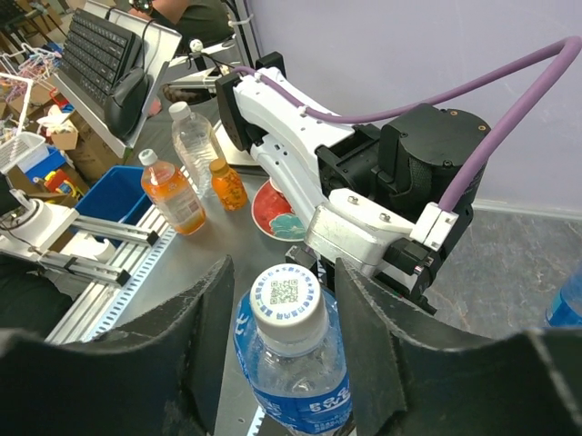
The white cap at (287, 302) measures 2.8 cm across.
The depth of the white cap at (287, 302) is 13.9 cm.
